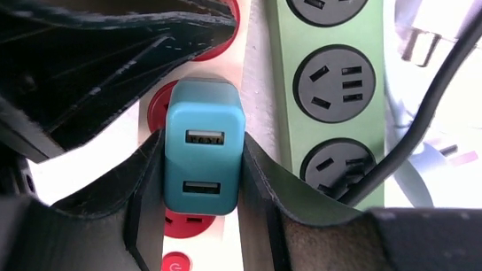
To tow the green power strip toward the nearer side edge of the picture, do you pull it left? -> no
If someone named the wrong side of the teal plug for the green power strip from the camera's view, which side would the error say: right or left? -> left
